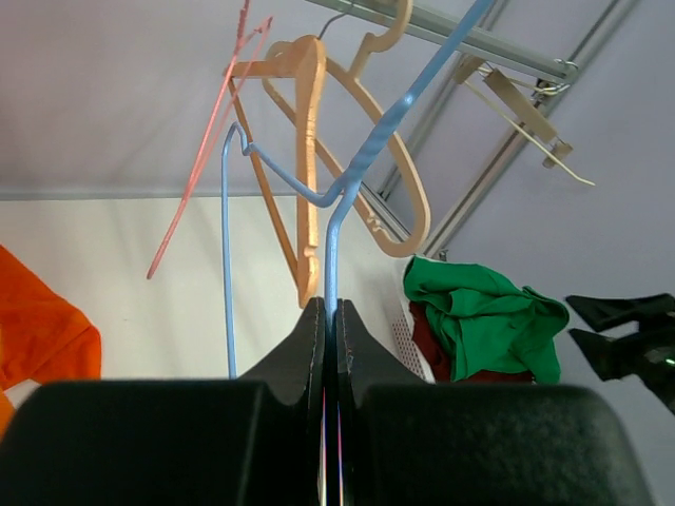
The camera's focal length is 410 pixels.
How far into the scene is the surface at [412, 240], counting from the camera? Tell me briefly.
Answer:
That's 0.425m.
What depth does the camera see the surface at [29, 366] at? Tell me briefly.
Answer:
That's 0.491m.
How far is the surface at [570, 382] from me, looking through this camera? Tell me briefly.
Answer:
0.879m or so.
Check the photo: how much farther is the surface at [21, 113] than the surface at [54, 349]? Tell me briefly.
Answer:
That's about 0.103m.
